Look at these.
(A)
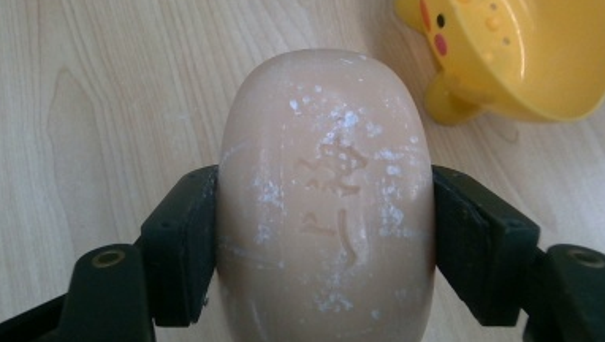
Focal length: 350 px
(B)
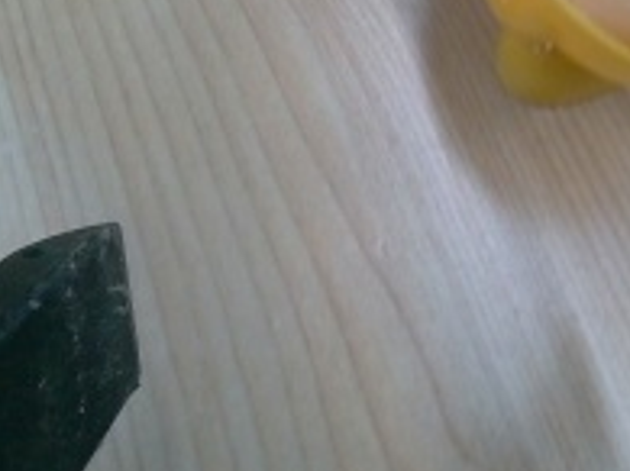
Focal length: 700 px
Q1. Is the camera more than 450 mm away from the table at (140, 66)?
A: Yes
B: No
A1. B: No

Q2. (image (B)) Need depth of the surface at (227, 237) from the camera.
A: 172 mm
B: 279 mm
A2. A: 172 mm

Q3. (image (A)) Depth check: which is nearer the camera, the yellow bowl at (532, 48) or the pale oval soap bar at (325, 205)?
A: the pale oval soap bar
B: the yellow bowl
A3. A: the pale oval soap bar

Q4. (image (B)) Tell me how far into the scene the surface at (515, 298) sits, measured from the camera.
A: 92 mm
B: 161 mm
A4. B: 161 mm

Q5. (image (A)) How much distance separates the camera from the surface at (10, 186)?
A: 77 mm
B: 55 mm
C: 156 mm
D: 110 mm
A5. C: 156 mm

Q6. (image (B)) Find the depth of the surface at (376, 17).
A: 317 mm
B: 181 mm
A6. B: 181 mm

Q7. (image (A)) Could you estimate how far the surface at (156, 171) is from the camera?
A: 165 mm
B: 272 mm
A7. A: 165 mm

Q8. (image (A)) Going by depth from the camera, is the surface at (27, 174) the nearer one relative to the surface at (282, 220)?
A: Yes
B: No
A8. B: No

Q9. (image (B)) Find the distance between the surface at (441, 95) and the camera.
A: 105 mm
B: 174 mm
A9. B: 174 mm

